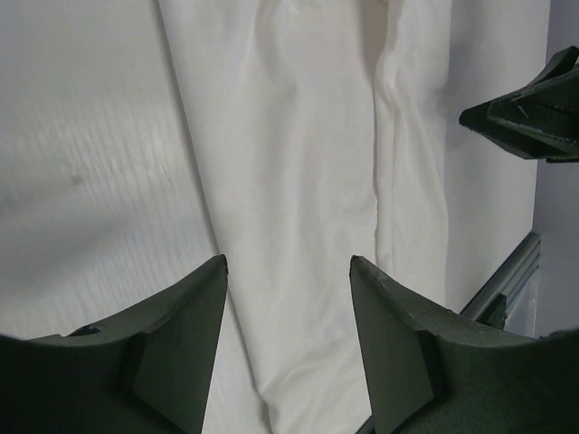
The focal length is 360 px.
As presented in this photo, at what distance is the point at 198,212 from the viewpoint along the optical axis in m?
0.19

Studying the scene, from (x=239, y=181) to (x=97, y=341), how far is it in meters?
0.14

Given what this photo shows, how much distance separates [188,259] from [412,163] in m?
0.22

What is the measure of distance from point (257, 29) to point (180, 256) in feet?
0.41

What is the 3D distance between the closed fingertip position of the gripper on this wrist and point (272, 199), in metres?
0.07

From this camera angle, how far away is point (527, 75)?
1.646ft

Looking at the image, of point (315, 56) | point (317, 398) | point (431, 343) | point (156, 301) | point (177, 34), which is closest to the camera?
point (431, 343)

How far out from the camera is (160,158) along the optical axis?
0.559 feet

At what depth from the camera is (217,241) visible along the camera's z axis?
0.20 m

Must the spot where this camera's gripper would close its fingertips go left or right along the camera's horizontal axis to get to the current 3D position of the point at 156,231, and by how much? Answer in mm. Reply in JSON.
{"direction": "left", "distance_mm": 66}

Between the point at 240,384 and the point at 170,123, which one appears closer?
the point at 170,123

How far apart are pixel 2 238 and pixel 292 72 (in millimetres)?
163

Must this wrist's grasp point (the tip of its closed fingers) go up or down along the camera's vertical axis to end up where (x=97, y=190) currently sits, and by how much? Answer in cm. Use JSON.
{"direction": "up", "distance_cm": 3.1}

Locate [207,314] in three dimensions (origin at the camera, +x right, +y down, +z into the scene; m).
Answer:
(-0.028, 0.030, 0.115)

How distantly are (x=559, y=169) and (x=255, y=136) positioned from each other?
0.66m

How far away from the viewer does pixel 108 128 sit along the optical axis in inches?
6.03

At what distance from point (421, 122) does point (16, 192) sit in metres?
0.29

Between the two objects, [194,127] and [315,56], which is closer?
[194,127]

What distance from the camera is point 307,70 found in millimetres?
215

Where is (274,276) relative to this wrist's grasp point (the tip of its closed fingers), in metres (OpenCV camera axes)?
(-0.010, 0.017, 0.077)

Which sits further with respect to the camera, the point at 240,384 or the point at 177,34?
the point at 240,384

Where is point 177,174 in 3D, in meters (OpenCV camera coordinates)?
(-0.057, -0.024, 0.177)

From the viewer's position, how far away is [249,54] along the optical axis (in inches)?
7.27

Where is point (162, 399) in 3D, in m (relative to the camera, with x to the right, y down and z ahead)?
(-0.028, 0.038, 0.077)

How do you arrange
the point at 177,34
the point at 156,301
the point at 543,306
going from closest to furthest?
the point at 156,301, the point at 177,34, the point at 543,306

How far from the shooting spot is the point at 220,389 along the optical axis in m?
0.22

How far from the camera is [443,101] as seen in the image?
345mm
